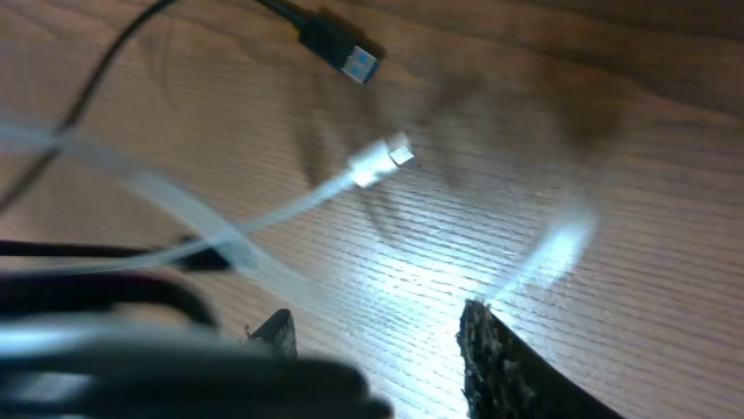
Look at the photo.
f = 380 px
- How should I move — left/right, up/down — so the gripper aims at the small white connector?
- right: 0.4cm; up: 1.7cm
